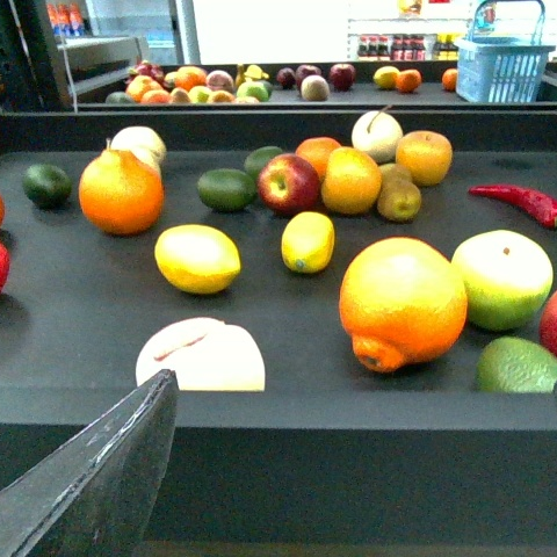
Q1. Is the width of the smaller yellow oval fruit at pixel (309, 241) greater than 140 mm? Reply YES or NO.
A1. NO.

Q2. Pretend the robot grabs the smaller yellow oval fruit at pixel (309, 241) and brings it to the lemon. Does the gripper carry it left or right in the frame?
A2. Left.

